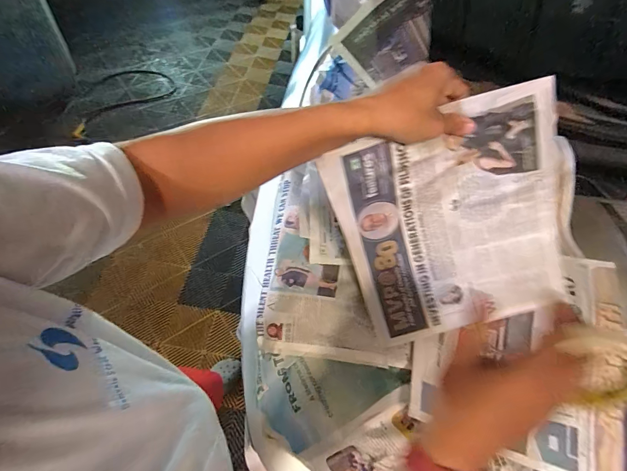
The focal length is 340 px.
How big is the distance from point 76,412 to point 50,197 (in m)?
0.16

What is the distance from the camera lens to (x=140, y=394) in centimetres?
32.5

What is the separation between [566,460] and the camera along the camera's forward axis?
435mm

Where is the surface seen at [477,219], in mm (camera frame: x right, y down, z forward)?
(225, -22, 468)

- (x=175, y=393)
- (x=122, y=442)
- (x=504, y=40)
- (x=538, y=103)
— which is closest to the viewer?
(x=122, y=442)

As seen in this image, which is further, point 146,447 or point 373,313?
point 373,313

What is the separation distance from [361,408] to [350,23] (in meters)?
0.53

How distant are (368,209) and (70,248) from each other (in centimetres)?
32.8

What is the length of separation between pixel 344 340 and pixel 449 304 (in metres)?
0.16

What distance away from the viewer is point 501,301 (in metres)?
0.49

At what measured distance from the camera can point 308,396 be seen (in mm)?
491

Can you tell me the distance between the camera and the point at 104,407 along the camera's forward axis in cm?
26.8

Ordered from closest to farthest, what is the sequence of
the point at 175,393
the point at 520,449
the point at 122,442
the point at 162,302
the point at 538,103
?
the point at 122,442
the point at 538,103
the point at 175,393
the point at 520,449
the point at 162,302

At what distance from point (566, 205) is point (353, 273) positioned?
47.9 cm

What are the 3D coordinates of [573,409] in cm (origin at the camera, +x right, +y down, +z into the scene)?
(34.6, 23.1, 45.2)

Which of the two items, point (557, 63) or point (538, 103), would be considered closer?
point (538, 103)

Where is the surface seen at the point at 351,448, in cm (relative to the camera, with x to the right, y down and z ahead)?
(5.0, 28.5, 45.6)

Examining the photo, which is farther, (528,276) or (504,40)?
(504,40)

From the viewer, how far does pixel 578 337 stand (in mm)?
281

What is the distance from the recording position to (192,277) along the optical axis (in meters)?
1.70

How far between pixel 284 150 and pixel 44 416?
28.2 centimetres

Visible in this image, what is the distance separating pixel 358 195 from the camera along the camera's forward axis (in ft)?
1.44

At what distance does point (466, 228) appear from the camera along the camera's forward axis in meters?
0.48
